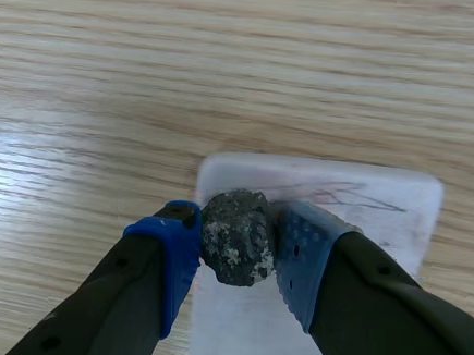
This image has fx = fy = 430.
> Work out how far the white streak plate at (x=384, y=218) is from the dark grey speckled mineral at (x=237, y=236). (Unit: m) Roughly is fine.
0.04 metres
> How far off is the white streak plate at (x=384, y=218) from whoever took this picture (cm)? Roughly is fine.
12 centimetres
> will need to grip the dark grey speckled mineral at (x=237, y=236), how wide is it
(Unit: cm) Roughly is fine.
2 centimetres
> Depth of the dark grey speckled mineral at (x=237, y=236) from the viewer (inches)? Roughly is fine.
5 inches
